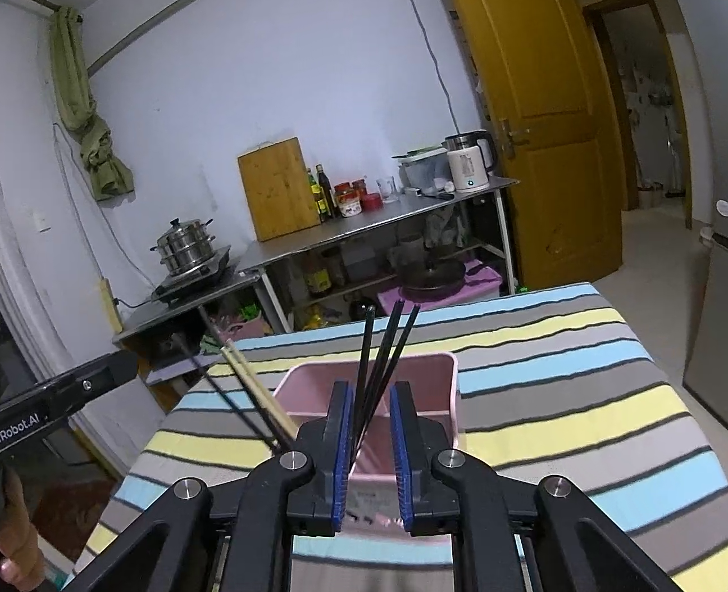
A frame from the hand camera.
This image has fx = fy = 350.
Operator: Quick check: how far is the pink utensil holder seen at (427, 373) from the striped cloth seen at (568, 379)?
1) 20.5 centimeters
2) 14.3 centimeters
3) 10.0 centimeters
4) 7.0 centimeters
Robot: 1
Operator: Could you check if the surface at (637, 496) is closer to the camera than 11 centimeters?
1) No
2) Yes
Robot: 1
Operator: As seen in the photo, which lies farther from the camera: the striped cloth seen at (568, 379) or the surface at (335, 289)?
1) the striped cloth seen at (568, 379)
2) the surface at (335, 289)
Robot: 2
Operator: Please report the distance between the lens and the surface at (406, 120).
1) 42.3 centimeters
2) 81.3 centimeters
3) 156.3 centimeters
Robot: 3
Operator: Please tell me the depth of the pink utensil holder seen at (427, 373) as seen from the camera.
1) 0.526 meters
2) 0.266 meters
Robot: 2
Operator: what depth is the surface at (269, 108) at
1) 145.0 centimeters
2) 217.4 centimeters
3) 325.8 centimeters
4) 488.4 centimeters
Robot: 1
